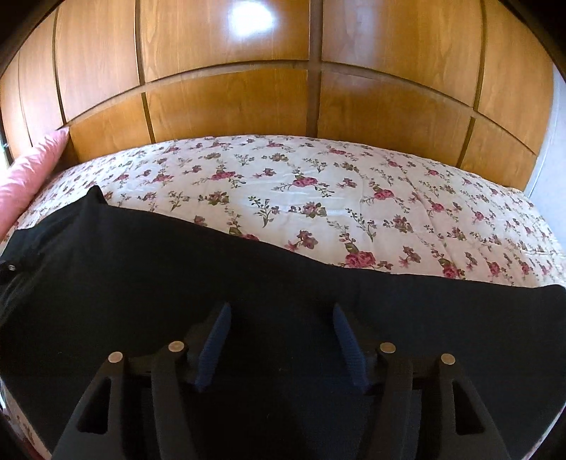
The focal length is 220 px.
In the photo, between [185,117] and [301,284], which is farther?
[185,117]

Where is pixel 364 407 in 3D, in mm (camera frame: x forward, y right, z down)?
(77, 40, 78)

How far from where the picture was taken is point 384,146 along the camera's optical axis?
0.400 meters

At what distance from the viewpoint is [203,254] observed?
12.5cm

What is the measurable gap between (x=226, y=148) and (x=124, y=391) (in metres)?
0.345

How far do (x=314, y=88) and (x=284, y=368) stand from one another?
1.448 feet

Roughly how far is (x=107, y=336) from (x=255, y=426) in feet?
0.298

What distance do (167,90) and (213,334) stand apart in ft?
1.671

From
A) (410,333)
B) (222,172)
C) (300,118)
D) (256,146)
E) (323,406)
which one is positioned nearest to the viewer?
(323,406)

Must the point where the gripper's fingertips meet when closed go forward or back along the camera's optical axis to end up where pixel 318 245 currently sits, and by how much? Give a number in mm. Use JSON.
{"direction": "forward", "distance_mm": 51}

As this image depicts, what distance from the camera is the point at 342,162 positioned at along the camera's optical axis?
0.291m

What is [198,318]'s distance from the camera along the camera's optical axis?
0.102 meters

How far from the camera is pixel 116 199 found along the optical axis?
0.227m

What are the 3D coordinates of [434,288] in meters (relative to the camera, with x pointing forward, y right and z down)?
(0.129, 0.113, 0.031)

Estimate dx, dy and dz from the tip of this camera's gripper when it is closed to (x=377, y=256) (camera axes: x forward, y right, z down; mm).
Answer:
(42, 81, -27)

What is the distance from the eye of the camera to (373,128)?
377 millimetres

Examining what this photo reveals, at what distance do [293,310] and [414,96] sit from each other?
0.475 m

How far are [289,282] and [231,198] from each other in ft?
0.440

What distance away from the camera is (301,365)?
94 millimetres

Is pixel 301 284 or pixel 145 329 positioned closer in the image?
pixel 145 329

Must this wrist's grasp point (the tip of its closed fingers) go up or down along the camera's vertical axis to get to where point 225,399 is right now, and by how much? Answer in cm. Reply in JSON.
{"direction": "down", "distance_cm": 3.4}

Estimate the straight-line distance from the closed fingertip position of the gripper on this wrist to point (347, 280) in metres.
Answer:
0.044

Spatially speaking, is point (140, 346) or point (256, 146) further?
point (256, 146)

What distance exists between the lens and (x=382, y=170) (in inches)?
11.26

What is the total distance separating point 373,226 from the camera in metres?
0.198

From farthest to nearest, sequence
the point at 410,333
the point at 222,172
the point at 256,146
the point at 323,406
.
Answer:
1. the point at 256,146
2. the point at 222,172
3. the point at 410,333
4. the point at 323,406

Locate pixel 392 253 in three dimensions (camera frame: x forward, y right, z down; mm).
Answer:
(174, 99, 7)
